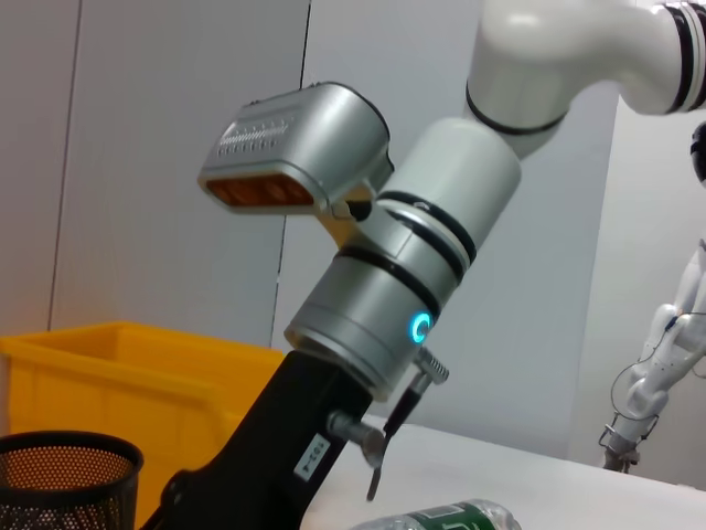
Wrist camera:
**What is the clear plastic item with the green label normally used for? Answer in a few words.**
Holding drinks

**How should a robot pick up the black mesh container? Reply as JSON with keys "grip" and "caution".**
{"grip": "pinch the rim or hold around the sides", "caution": "use gentle force and keep it upright in case it has contents"}

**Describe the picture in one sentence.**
A white and silver robot arm with a mounted camera and black gripper reaches over a white table with a yellow bin, a black mesh container and a clear plastic bottle, while another robot arm stands in the background.

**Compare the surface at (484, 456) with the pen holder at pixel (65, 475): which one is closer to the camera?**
The pen holder at pixel (65, 475)

